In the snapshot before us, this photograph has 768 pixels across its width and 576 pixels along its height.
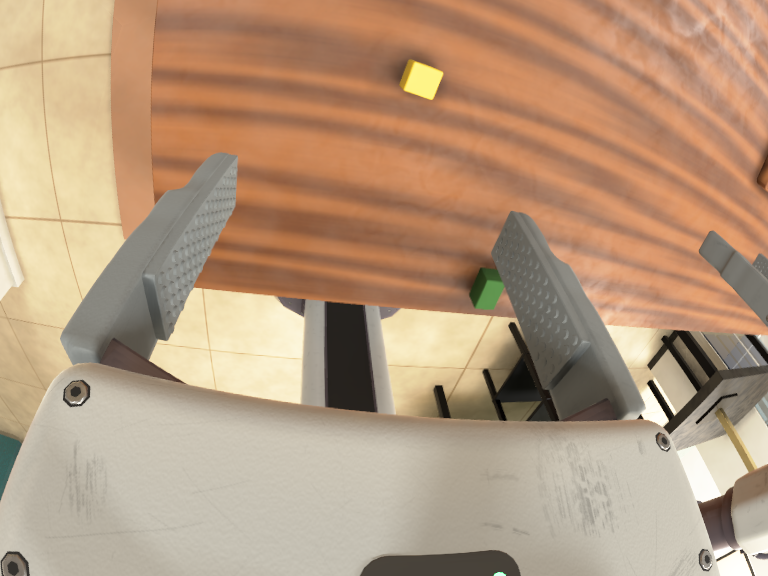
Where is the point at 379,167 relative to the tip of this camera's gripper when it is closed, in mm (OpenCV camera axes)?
(-1, -89, 230)

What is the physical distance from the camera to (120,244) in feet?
3.95

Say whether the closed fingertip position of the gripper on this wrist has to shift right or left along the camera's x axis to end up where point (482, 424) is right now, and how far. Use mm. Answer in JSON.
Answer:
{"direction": "right", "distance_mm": 18}

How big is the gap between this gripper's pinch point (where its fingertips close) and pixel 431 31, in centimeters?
25.3

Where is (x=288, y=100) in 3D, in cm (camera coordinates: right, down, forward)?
(-8.7, -17.2, 32.0)

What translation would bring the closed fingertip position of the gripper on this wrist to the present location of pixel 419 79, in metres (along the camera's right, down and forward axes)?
(0.034, -0.146, 0.153)

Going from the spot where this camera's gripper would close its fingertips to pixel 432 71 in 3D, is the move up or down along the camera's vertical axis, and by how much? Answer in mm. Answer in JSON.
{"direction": "up", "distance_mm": 153}

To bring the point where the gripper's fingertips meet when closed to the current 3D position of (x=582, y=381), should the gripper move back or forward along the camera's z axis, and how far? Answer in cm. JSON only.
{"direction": "back", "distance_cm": 4.9}

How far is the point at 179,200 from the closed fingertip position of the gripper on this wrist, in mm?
72

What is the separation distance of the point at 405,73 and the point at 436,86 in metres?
0.03

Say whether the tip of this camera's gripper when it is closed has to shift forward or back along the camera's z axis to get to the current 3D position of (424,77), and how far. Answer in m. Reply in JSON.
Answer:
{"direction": "forward", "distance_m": 0.152}

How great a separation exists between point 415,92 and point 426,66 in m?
0.03

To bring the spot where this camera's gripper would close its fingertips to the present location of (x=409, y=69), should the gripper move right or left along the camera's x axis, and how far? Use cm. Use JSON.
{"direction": "right", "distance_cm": 2.5}

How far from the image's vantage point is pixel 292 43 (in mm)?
287

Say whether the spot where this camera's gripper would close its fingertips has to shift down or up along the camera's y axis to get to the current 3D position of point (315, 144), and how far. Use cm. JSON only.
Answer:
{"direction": "up", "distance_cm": 10.6}

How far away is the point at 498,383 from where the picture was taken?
6.449 ft

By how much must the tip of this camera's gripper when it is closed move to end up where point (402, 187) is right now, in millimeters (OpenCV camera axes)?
(23, -72, 246)

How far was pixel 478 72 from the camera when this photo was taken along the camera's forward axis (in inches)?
12.59

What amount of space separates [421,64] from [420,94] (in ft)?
0.09

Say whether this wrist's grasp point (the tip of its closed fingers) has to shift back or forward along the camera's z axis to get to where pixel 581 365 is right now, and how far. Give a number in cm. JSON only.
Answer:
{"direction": "back", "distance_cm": 4.7}
